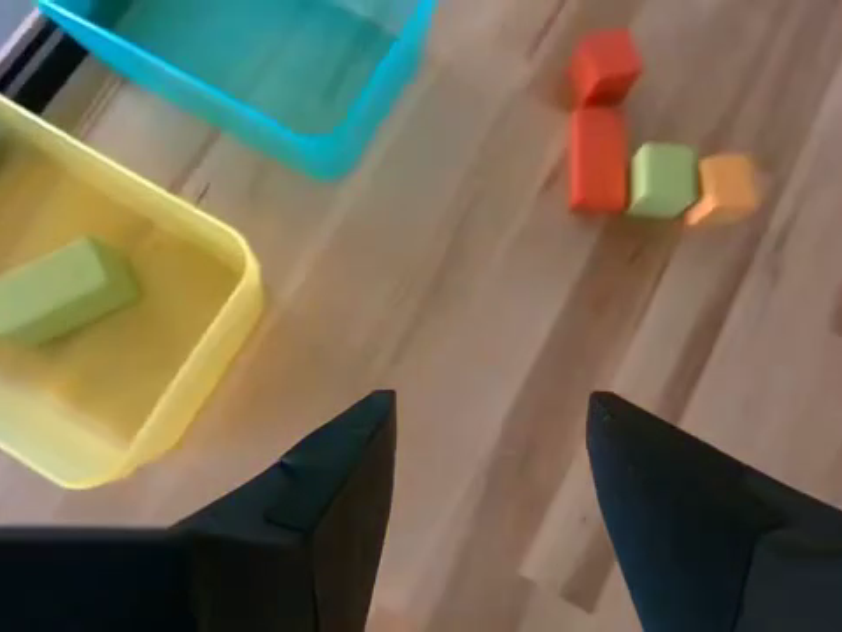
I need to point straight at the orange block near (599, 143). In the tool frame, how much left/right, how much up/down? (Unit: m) right: 0.076, up: 0.040
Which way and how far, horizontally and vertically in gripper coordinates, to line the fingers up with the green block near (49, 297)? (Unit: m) left: 0.207, down: 0.028
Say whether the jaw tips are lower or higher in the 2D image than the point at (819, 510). Higher
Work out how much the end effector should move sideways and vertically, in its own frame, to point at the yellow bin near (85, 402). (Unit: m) left: 0.201, down: 0.085
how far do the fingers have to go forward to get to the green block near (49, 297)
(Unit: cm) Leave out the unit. 16.6
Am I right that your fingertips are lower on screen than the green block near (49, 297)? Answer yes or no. Yes
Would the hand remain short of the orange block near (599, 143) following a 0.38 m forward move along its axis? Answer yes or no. No
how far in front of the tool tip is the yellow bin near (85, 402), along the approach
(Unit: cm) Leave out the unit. 16.5
